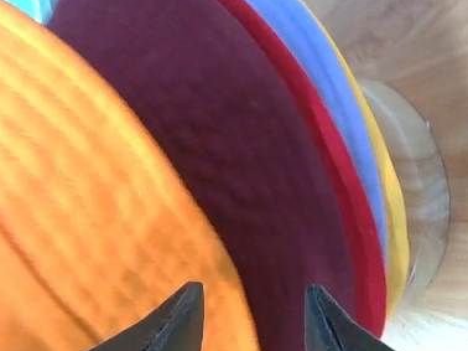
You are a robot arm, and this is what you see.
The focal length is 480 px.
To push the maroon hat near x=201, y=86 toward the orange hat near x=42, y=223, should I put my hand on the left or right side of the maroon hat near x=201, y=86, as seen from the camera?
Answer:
right
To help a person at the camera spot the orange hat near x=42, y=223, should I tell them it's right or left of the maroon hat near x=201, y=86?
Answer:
left
